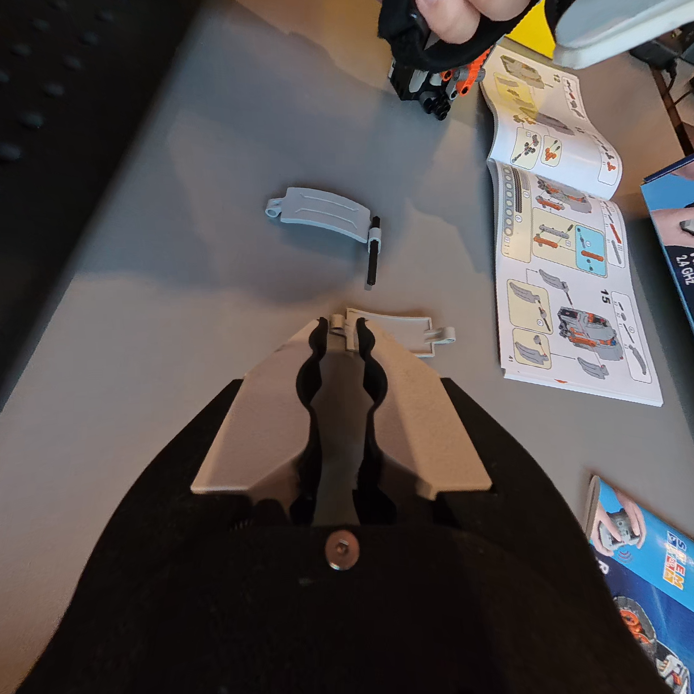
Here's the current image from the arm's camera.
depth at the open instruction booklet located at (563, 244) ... 0.22 m.
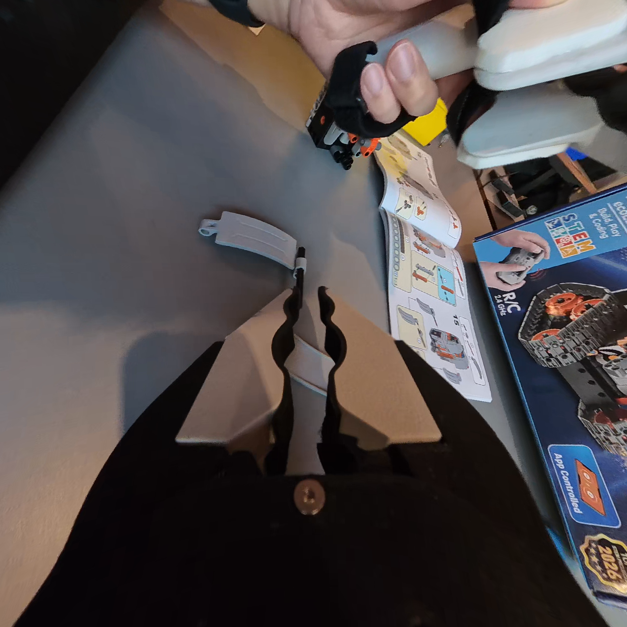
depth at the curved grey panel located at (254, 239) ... 0.16 m.
